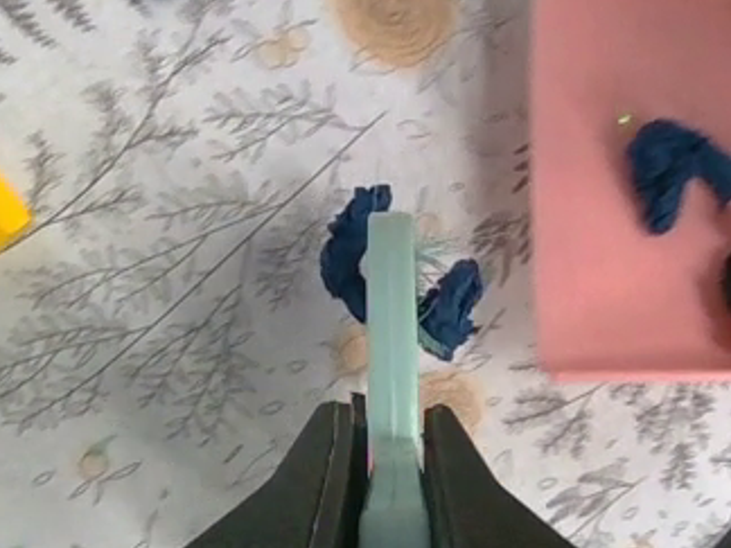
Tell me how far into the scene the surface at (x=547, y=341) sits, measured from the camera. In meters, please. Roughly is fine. Approximately 0.30 m.
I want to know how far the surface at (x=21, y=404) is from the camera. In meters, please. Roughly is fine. Estimated at 0.29 m.
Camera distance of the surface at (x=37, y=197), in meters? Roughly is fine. It's 0.30 m away.
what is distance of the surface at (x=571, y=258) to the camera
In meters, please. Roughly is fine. Depth: 0.31 m.
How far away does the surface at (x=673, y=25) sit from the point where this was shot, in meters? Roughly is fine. It's roughly 0.32 m from the lens.
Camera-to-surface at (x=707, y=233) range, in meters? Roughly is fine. Somewhere near 0.32 m.
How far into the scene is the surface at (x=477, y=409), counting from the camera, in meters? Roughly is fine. 0.34 m, roughly.
